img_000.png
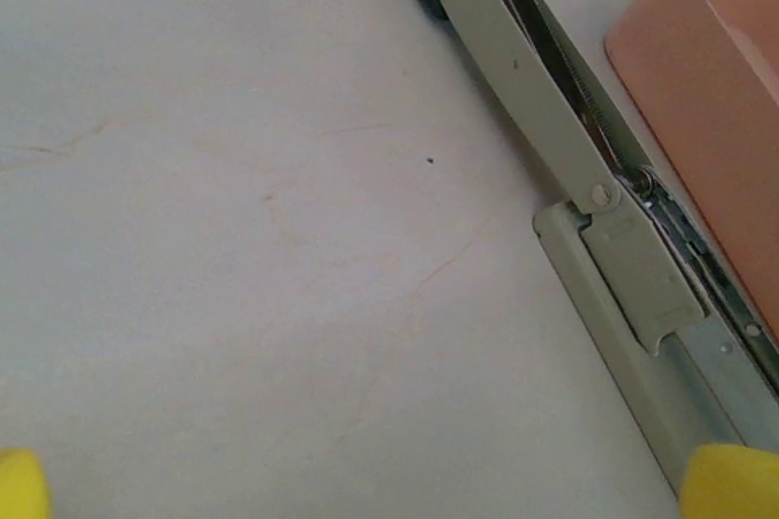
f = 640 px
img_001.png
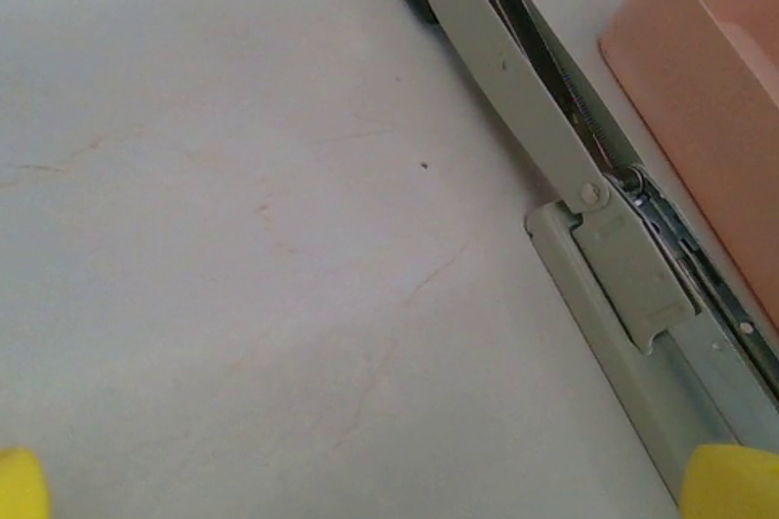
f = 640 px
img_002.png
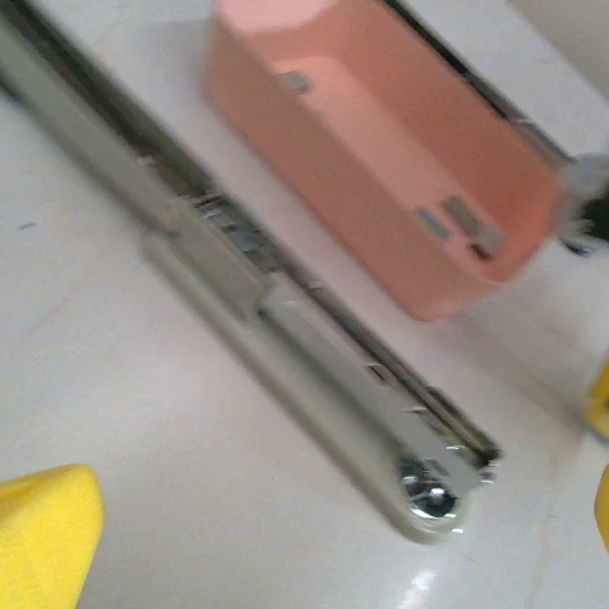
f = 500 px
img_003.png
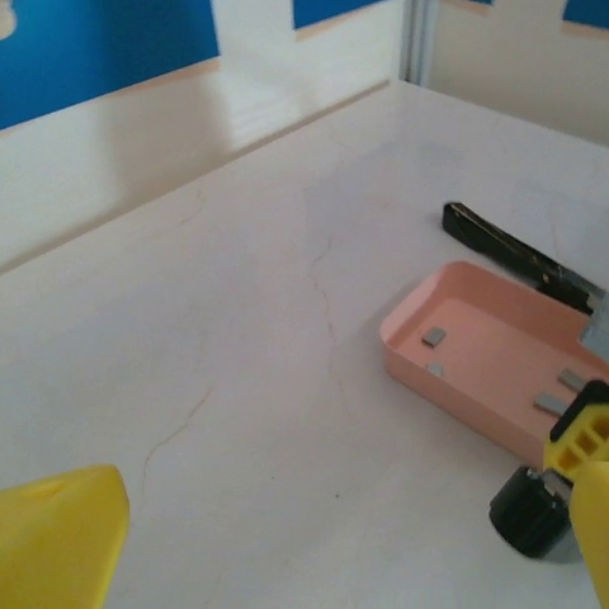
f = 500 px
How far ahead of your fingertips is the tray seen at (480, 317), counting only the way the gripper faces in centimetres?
approximately 34.4 centimeters

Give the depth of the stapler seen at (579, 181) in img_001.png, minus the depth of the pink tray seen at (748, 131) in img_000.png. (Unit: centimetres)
-2.8 centimeters

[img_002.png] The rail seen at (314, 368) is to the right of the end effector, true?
no

